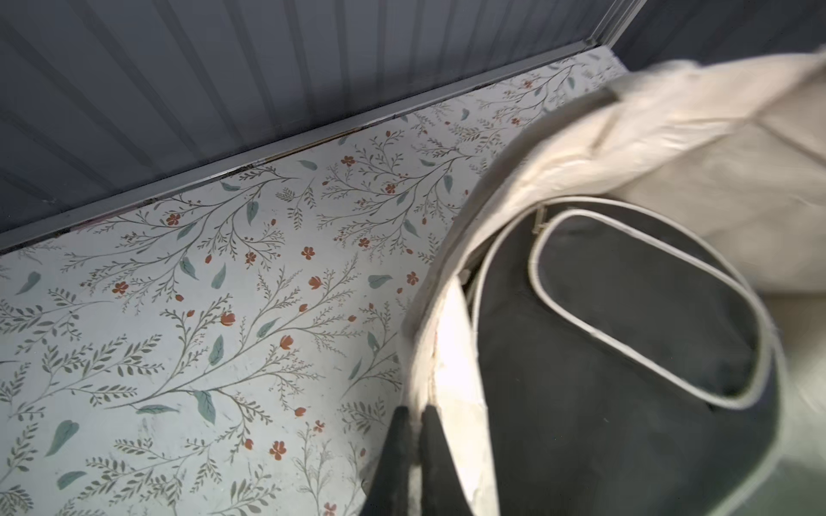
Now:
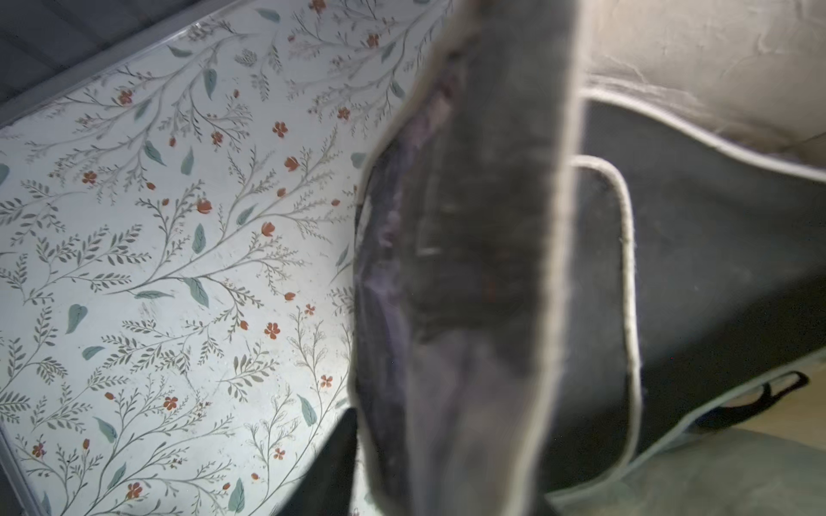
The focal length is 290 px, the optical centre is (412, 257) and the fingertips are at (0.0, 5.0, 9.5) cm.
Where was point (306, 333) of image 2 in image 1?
[313, 453]
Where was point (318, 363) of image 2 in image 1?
[322, 489]
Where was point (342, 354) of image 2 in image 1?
[348, 477]
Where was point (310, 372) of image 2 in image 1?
[313, 499]
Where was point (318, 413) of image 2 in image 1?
out of view
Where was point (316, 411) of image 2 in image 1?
out of view
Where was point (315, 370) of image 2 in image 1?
[319, 497]
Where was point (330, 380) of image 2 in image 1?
[334, 509]
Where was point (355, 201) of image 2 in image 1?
[371, 317]
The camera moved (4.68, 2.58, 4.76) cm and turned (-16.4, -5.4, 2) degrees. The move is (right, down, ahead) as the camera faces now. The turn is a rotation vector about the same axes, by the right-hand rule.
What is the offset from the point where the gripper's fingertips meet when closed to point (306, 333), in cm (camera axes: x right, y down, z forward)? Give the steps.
Same point in image 1: (313, 453)
Lens distortion: small
Corrected for the turn = (313, 453) rotated by (16.4, 5.4, -2) degrees = (358, 349)
Disparity in x = 358 - 306 = 52 px
Pixels from centre = 358 - 412 = -54 px
Depth = (focal length * move right - pixels from centre * move ahead) / disparity = (290 * 4.68 - (-54) * 4.76) / 52 = (1357.2 - (-257.04)) / 52 = 1614.24 / 52 = 31.0 cm
Right of the camera: about -11.3 cm
Down from the camera: about 7.7 cm
From the fingertips = (right, down, depth) - fingertips = (-11.3, 7.7, 31.0) - (0.0, 5.0, 9.5) = (-11.3, 2.7, 21.5) cm
Between the fingers? no
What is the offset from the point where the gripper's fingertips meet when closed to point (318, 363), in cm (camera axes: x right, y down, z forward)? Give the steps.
Same point in image 1: (322, 489)
Lens distortion: small
Corrected for the turn = (322, 489) rotated by (16.4, 5.4, -2) degrees = (368, 374)
Disparity in x = 368 - 318 = 50 px
Pixels from centre = 368 - 412 = -44 px
Depth = (focal length * move right - pixels from centre * move ahead) / disparity = (290 * 4.68 - (-44) * 4.76) / 50 = (1357.2 - (-209.44)) / 50 = 1566.64 / 50 = 31.3 cm
Right of the camera: about -10.2 cm
Down from the camera: about 10.9 cm
From the fingertips = (right, down, depth) - fingertips = (-10.2, 10.9, 31.3) - (0.0, 5.0, 9.5) = (-10.2, 5.9, 21.8) cm
Between the fingers? no
